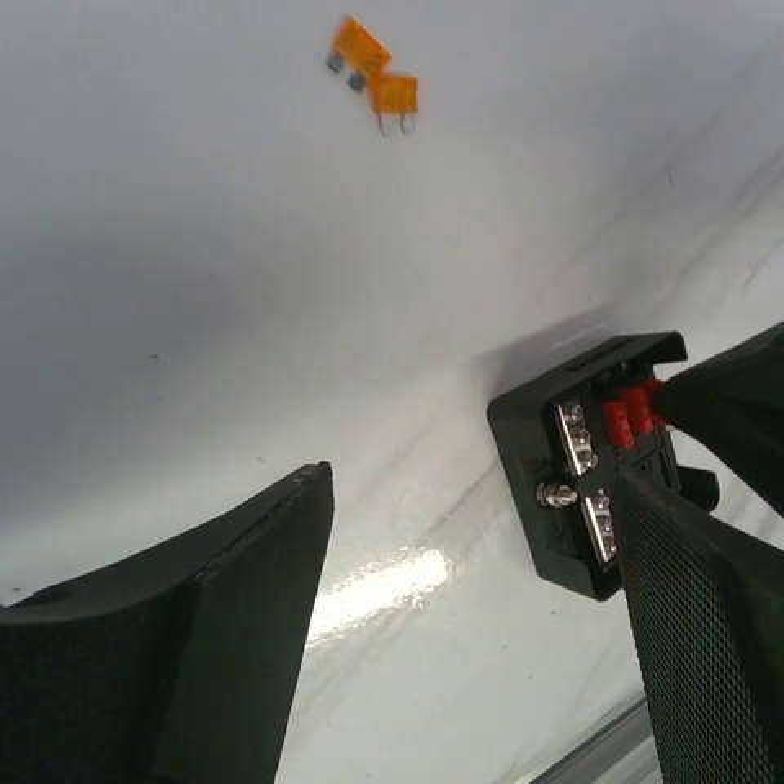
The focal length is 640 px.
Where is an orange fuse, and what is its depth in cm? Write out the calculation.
Location: (356, 49)
Opposite edges: (336, 73), (373, 36)
Span in pixels = sqrt((373 - 336)^2 + (73 - 36)^2) = 52 px
Physical span: about 1.9 cm
Depth = focal length * physical span / span in pixels = 640 * 1.9 / 52 = 23.4 cm
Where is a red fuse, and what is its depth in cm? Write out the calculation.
Location: (618, 420)
Opposite edges: (612, 400), (624, 447)
Span in pixels = sqrt((624 - 612)^2 + (447 - 400)^2) = 49 px
Physical span: about 2.0 cm
Depth = focal length * physical span / span in pixels = 640 * 2.0 / 49 = 26.1 cm
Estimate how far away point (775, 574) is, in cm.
8.2
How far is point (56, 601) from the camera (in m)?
0.07
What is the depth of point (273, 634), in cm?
10.5
